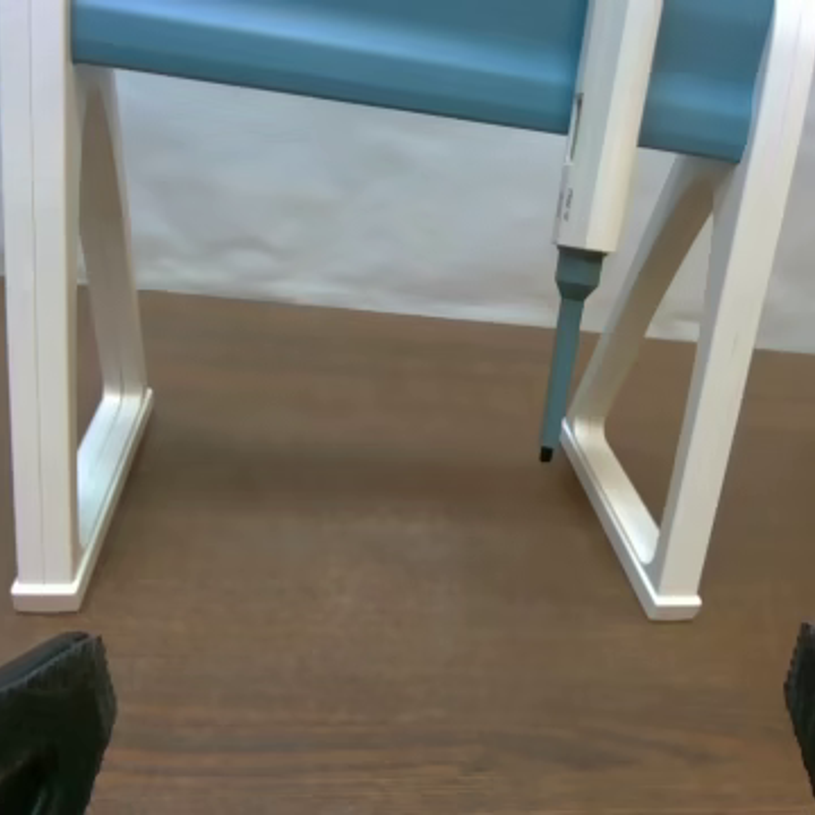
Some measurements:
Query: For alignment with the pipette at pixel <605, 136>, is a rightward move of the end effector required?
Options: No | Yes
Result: Yes
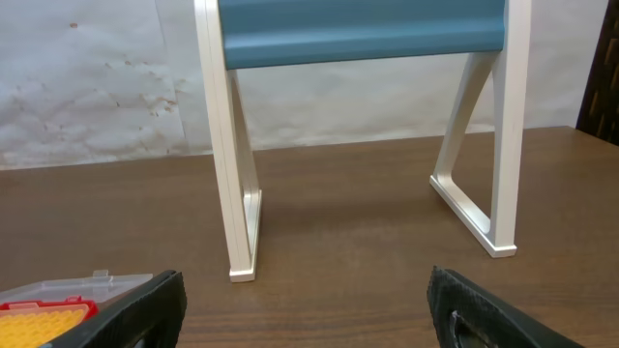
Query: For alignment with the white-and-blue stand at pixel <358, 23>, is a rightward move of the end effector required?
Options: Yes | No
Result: Yes
